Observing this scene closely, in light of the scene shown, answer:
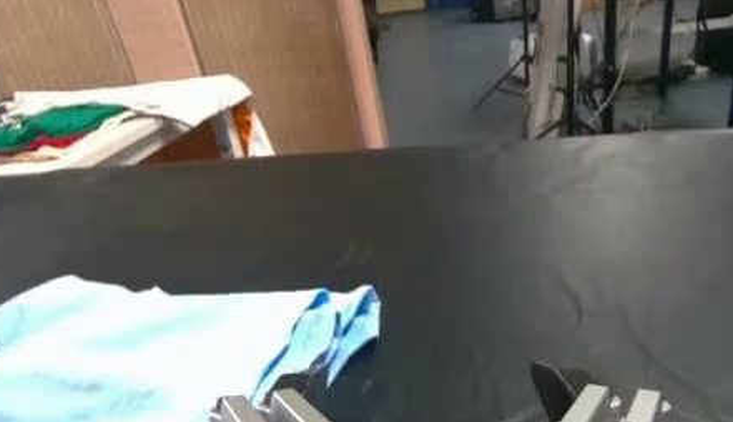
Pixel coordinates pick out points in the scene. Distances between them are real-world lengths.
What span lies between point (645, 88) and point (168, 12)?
2.719 metres

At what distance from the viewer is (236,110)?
140.1 centimetres

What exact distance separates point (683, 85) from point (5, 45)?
344.0 cm

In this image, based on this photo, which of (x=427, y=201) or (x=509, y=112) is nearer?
(x=427, y=201)

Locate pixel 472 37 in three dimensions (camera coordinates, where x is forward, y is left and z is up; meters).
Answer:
(5.404, -1.050, 1.692)

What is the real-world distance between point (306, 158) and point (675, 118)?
2680 millimetres

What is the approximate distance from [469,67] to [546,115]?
2003 mm

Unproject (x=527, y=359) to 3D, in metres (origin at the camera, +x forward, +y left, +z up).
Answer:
(0.323, -0.099, -0.091)

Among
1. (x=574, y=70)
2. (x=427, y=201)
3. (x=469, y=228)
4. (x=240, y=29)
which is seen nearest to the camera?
(x=469, y=228)

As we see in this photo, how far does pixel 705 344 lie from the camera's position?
0.305 m

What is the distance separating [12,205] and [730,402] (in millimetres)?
832

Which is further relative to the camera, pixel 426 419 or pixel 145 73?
pixel 145 73

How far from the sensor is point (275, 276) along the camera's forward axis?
18.48 inches

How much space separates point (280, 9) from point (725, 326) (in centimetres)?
189.1

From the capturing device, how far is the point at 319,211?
56.9 centimetres

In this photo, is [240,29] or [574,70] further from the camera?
[574,70]

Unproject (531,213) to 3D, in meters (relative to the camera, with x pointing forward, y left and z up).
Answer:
(0.482, -0.148, -0.002)

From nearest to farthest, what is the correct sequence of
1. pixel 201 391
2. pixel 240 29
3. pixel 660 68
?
1. pixel 201 391
2. pixel 240 29
3. pixel 660 68

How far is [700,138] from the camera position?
553 mm

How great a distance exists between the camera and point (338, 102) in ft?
6.962

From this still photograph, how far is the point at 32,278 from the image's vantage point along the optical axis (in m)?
0.554

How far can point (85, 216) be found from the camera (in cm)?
67.6

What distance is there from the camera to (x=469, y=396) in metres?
0.307
